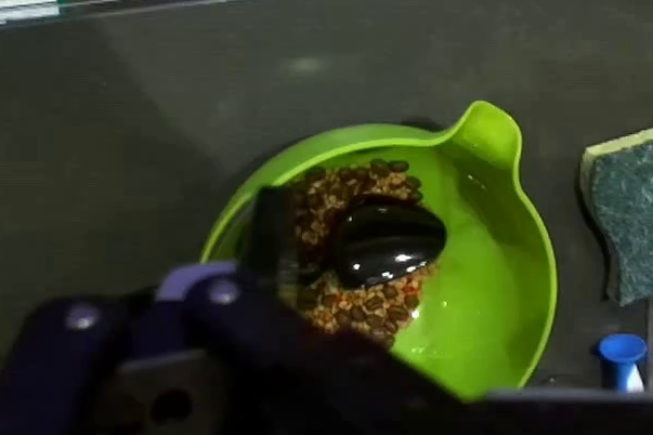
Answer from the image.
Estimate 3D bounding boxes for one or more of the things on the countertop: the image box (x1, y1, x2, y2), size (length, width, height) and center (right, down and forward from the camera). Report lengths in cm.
blue plastic cap: [596, 333, 648, 364], [3.0, 1.0, 1.6], [20.1, 8.8, 54.5] cm

